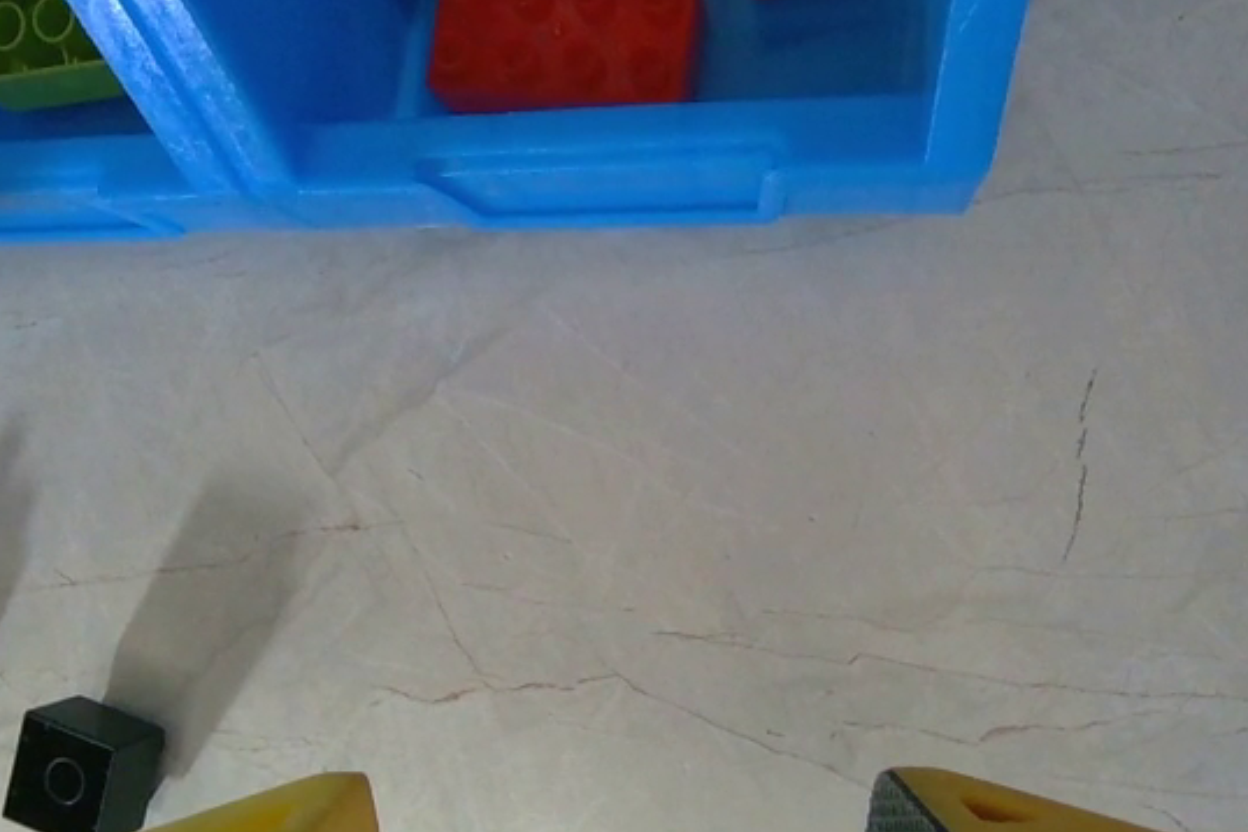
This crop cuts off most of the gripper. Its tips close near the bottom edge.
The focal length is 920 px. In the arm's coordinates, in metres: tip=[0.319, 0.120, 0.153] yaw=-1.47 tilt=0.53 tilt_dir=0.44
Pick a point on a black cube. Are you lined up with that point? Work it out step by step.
Black cube: at (87, 770)
Going straight down, the gripper lands at: (730, 637)
Gap right in the image ≈ -0.174 m
Gap up in the image ≈ -0.037 m
Image right, in the arm's axes = (cos(yaw), sin(yaw)) = (cos(-1.47), sin(-1.47)) = (0.101, -0.995)
Image up, in the arm's axes = (-sin(yaw), cos(yaw)) = (0.995, 0.101)
Move = gap right · image right + gap up · image up = -0.174 · (0.101, -0.995) + (-0.037) · (0.995, 0.101) = (-0.054, 0.169) m
Target = tip + move = (0.319, 0.120) + (-0.054, 0.169) = (0.265, 0.289) m
Distance to move = √((-0.054)² + 0.169²) = 0.177 m
Lined up (within 0.02 m)? 0.177 ≥ 0.02, so no
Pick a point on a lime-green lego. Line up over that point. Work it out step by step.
Lime-green lego: at (24, 54)
Going straight down, the gripper lands at: (730, 637)
Gap right in the image ≈ -0.190 m
Gap up in the image ≈ 0.161 m
Image right, in the arm's axes = (cos(yaw), sin(yaw)) = (cos(-1.47), sin(-1.47)) = (0.101, -0.995)
Image up, in the arm's axes = (-sin(yaw), cos(yaw)) = (0.995, 0.101)
Move = gap right · image right + gap up · image up = -0.190 · (0.101, -0.995) + 0.161 · (0.995, 0.101) = (0.141, 0.205) m
Target = tip + move = (0.319, 0.120) + (0.141, 0.205) = (0.460, 0.325) m
Distance to move = √(0.141² + 0.205²) = 0.249 m
Already lined up (within 0.02 m)? 0.249 ≥ 0.02, so no
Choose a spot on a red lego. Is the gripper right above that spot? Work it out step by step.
Red lego: at (531, 33)
Going straight down, the gripper lands at: (730, 637)
Gap right in the image ≈ -0.043 m
Gap up in the image ≈ 0.148 m
Image right, in the arm's axes = (cos(yaw), sin(yaw)) = (cos(-1.47), sin(-1.47)) = (0.101, -0.995)
Image up, in the arm's axes = (-sin(yaw), cos(yaw)) = (0.995, 0.101)
Move = gap right · image right + gap up · image up = -0.043 · (0.101, -0.995) + 0.148 · (0.995, 0.101) = (0.143, 0.058) m
Target = tip + move = (0.319, 0.120) + (0.143, 0.058) = (0.462, 0.178) m
Distance to move = √(0.143² + 0.058²) = 0.154 m
Lined up (within 0.02 m)? 0.154 ≥ 0.02, so no
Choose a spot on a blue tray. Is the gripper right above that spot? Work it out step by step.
Blue tray: at (261, 38)
Going straight down, the gripper lands at: (730, 637)
Gap right in the image ≈ -0.084 m
Gap up in the image ≈ 0.126 m
Image right, in the arm's axes = (cos(yaw), sin(yaw)) = (cos(-1.47), sin(-1.47)) = (0.101, -0.995)
Image up, in the arm's axes = (-sin(yaw), cos(yaw)) = (0.995, 0.101)
Move = gap right · image right + gap up · image up = -0.084 · (0.101, -0.995) + 0.126 · (0.995, 0.101) = (0.117, 0.096) m
Target = tip + move = (0.319, 0.120) + (0.117, 0.096) = (0.436, 0.216) m
Distance to move = √(0.117² + 0.096²) = 0.151 m
Lined up (within 0.02 m)? 0.151 ≥ 0.02, so no
